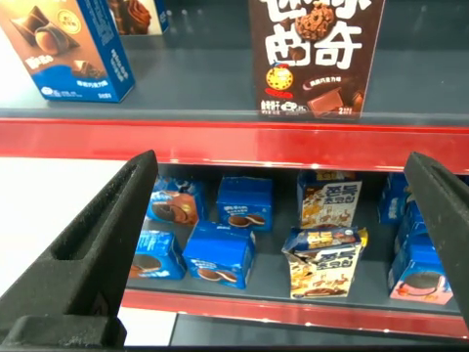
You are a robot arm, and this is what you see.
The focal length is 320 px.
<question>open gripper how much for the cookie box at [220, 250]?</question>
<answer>11.8 cm.</answer>
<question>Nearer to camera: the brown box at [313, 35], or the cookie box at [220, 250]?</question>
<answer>The brown box.</answer>
